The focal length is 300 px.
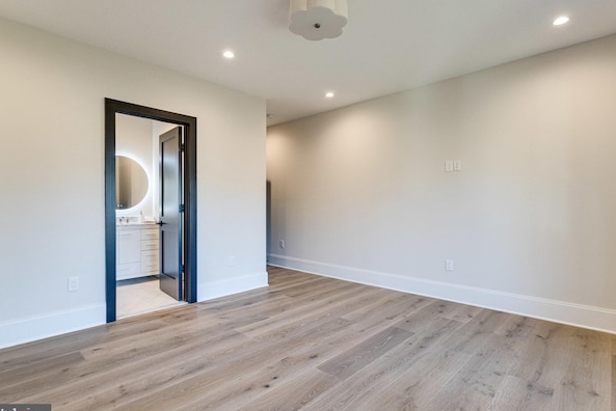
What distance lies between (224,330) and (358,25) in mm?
2917

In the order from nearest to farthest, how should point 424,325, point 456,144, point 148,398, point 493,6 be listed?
point 148,398 → point 493,6 → point 424,325 → point 456,144

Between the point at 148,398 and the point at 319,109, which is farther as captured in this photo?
the point at 319,109

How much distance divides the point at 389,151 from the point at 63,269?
3.87 metres

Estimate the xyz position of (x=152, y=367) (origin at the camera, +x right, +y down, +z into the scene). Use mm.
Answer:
(-1097, 1147, 2151)

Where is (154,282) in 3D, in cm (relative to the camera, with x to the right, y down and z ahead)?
(-228, 115, 453)

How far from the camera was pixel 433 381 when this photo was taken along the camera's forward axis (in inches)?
77.9

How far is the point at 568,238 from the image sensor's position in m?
2.88

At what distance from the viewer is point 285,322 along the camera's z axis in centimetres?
297

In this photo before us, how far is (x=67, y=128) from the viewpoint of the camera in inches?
109

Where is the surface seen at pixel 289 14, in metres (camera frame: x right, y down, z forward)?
(-0.14, -1.44, 2.29)

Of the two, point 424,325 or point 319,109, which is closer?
point 424,325

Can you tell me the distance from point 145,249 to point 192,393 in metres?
3.38

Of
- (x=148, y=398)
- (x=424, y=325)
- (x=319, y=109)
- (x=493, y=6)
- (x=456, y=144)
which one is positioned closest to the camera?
(x=148, y=398)

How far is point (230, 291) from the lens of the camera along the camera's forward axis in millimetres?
3916

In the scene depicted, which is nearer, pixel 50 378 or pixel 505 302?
pixel 50 378

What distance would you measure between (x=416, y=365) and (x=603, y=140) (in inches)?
104

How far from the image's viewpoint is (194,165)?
3.58 metres

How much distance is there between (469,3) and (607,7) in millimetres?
1104

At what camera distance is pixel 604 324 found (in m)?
2.71

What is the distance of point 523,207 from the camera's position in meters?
3.13

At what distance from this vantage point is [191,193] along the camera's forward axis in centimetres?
355

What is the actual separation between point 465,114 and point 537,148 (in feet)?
2.76
